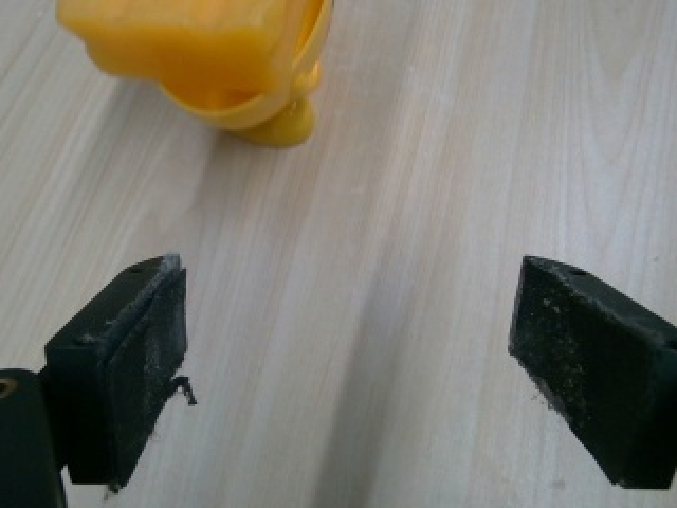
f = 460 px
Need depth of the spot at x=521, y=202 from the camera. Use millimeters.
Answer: 196
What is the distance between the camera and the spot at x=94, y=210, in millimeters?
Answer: 206
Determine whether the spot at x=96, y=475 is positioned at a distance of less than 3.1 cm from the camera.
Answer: Nope.
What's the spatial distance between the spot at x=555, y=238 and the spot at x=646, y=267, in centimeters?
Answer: 3.5
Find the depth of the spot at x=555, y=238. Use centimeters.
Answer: 19.1
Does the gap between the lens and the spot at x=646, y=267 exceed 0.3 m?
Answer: Nope.
